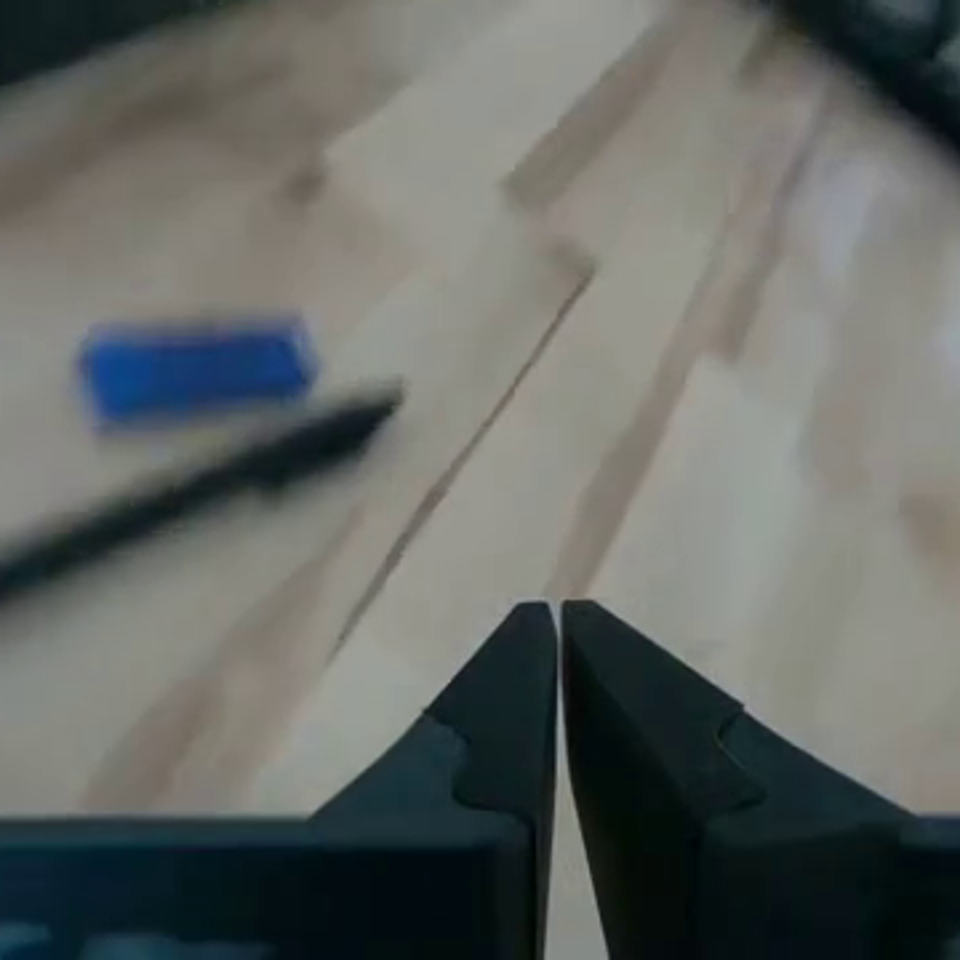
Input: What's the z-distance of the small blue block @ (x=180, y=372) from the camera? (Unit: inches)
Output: The depth is 7.5 inches.
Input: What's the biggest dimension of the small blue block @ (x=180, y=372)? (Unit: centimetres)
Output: Looks like 5.1 centimetres.
